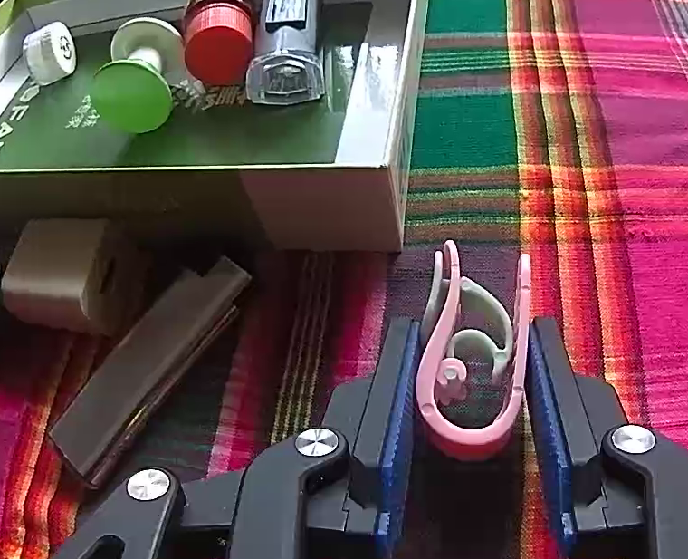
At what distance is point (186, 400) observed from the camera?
0.14 meters

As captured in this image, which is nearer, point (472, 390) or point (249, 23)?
point (472, 390)

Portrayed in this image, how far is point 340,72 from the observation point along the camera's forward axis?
0.20 m

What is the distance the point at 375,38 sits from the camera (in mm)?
207

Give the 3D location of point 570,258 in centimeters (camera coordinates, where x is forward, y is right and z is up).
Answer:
(14.2, 6.1, 0.5)

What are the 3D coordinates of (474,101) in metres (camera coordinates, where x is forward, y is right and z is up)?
(0.180, 0.044, 0.061)

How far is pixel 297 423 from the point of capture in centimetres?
13.4

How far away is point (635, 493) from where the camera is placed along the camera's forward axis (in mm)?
67

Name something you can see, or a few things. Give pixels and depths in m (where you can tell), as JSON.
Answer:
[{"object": "beige block", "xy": [62, 274], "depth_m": 0.148}, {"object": "grey flat bar", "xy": [145, 374], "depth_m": 0.140}, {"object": "clear-ended grey cartridge", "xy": [285, 40]}, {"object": "pink clip", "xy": [470, 401], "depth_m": 0.118}, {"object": "red-capped bottle", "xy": [215, 24], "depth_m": 0.183}]

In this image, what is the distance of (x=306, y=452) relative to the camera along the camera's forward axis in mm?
82

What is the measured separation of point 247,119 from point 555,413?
152 mm

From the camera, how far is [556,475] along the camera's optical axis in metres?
0.07

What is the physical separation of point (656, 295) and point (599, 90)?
0.09 meters

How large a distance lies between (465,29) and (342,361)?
14.5cm

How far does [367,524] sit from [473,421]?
0.169 ft

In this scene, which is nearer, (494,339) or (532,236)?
(494,339)

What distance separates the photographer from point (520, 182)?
158 millimetres

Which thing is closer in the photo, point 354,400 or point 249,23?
point 354,400
